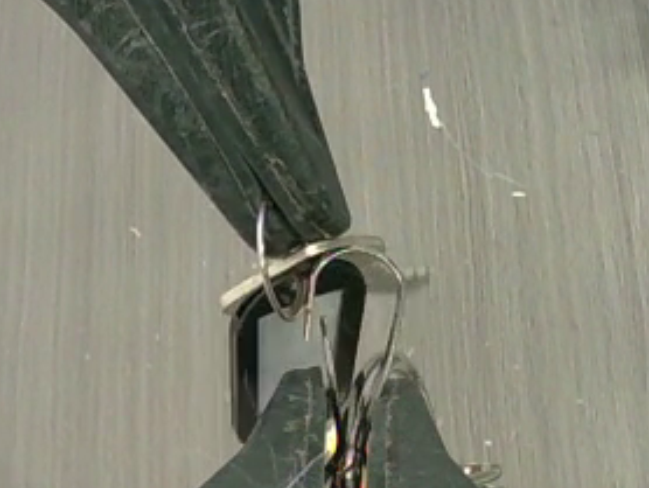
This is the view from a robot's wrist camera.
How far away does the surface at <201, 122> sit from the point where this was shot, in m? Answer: 0.116
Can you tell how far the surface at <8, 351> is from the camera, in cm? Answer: 73.3
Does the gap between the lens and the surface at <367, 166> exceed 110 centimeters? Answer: No
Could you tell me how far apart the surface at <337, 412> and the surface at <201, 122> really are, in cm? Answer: 4.1
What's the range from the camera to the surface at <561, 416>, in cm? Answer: 53.5
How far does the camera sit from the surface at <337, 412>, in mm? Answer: 121
